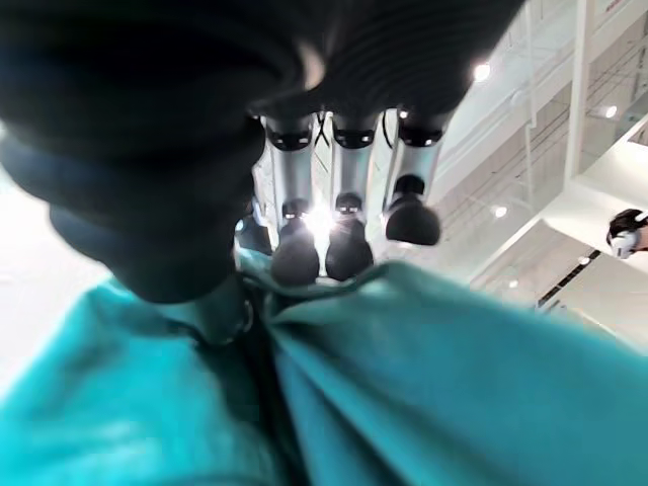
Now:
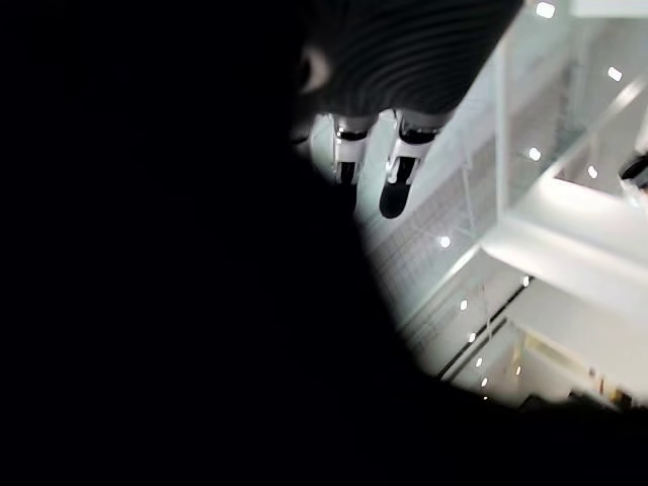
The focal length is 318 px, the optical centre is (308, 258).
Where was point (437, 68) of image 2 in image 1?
on the gripper
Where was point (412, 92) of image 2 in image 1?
on the gripper
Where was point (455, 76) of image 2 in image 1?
on the gripper
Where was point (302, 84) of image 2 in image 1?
on the gripper
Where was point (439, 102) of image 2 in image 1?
on the gripper
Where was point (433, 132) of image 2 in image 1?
on the gripper
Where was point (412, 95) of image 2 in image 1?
on the gripper
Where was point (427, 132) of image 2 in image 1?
on the gripper
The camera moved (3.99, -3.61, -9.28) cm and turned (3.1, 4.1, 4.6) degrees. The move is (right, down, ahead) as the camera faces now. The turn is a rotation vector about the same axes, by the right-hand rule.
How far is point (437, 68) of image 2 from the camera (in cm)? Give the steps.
Same point in image 1: it moves with the camera, so can't triangulate
Estimated depth ≈ 7.6 cm
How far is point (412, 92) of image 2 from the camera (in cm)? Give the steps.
Same point in image 1: it moves with the camera, so can't triangulate
Estimated depth ≈ 8.2 cm
